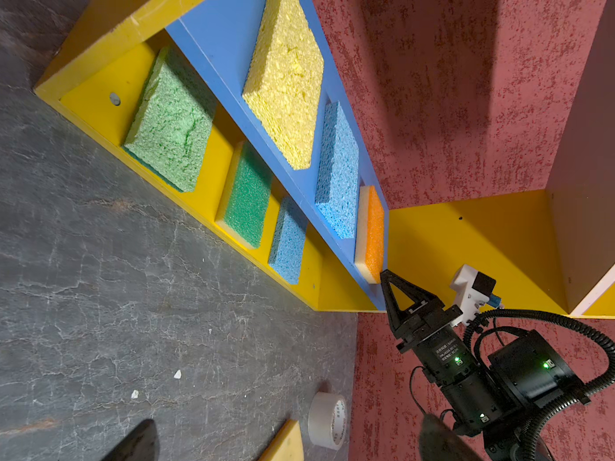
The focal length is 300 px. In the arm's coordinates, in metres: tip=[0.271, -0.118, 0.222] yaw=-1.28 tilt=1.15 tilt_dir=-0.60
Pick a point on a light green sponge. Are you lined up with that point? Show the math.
Light green sponge: at (173, 120)
Where the gripper would land if it went straight down: (4, 371)
Error right in the image ≈ 0.091 m
Error up in the image ≈ 0.208 m
Image right, in the arm's axes = (cos(yaw), sin(yaw)) = (cos(-1.28), sin(-1.28)) = (0.287, -0.958)
Image up, in the arm's axes = (-sin(yaw), cos(yaw)) = (0.958, 0.287)
Move = error right × image right + error up × image up = 0.091 × (0.287, -0.958) + 0.208 × (0.958, 0.287) = (0.225, -0.027) m
Goal = tip + move = (0.271, -0.118) + (0.225, -0.027) = (0.496, -0.145) m
Distance to move = √(0.225² + (-0.027)²) = 0.227 m
Lined up (within 0.02 m)? 0.227 ≥ 0.02, so no
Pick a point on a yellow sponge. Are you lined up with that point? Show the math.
Yellow sponge: at (282, 91)
Where the gripper would land if it went straight down: (4, 371)
Error right in the image ≈ 0.083 m
Error up in the image ≈ 0.185 m
Image right, in the arm's axes = (cos(yaw), sin(yaw)) = (cos(-1.28), sin(-1.28)) = (0.287, -0.958)
Image up, in the arm's axes = (-sin(yaw), cos(yaw)) = (0.958, 0.287)
Move = error right × image right + error up × image up = 0.083 × (0.287, -0.958) + 0.185 × (0.958, 0.287) = (0.201, -0.026) m
Goal = tip + move = (0.271, -0.118) + (0.201, -0.026) = (0.472, -0.144) m
Distance to move = √(0.201² + (-0.026)²) = 0.203 m
Lined up (within 0.02 m)? 0.203 ≥ 0.02, so no
